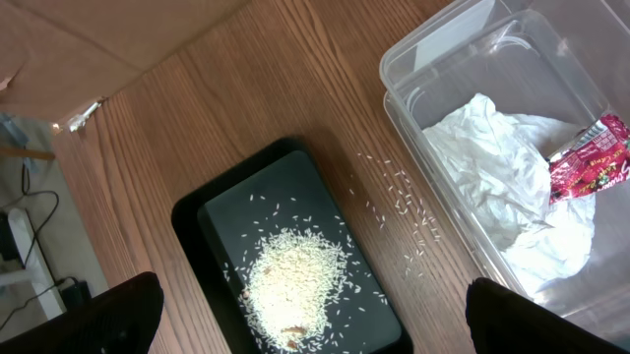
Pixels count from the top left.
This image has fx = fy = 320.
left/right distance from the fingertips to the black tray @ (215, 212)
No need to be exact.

13 centimetres to the left.

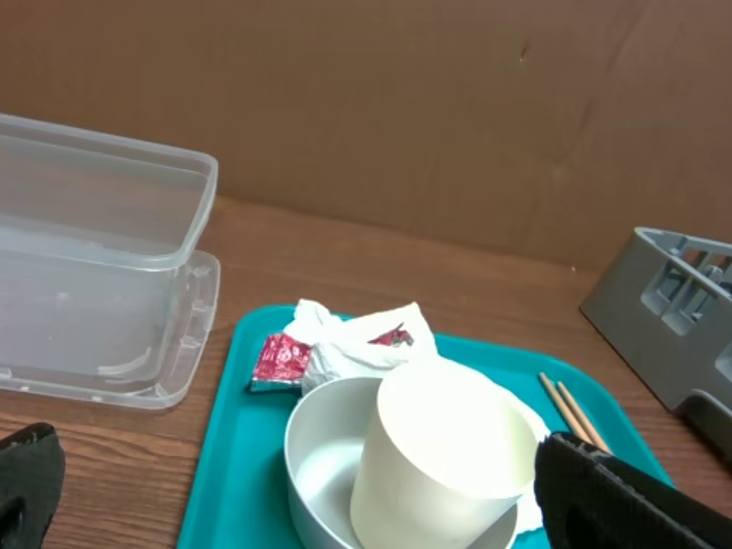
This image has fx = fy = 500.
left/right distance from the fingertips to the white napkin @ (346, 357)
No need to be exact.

3 centimetres to the right.

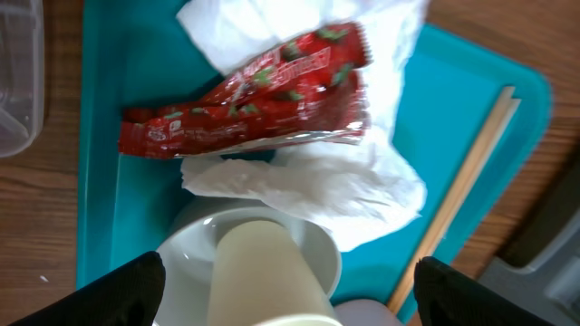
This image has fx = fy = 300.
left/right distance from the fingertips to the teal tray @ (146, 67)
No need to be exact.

7 centimetres to the left.

